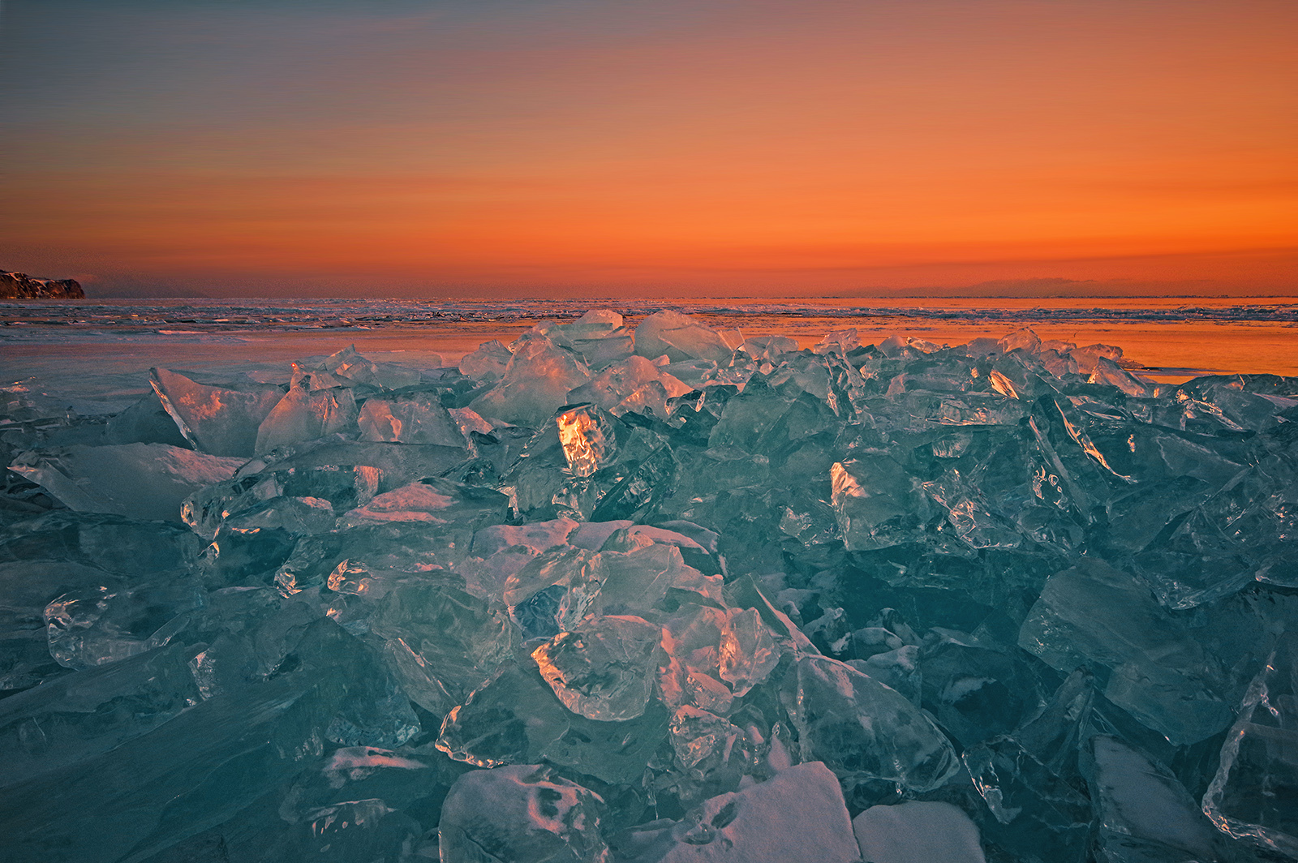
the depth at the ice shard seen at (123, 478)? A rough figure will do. 8 feet
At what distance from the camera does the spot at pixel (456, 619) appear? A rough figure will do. 6 feet
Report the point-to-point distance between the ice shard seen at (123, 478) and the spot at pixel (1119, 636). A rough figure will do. 9 feet
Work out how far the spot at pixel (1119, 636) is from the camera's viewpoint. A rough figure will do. 6 feet
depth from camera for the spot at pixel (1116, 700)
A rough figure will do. 5 feet
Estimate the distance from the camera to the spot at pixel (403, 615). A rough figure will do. 6 feet
